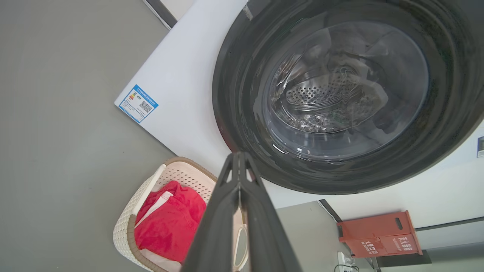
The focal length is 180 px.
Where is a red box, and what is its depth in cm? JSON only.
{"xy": [380, 234], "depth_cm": 105.1}
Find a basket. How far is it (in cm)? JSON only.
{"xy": [170, 177], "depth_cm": 47.0}
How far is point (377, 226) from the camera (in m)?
1.088
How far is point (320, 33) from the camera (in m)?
0.306
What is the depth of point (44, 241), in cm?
31.8
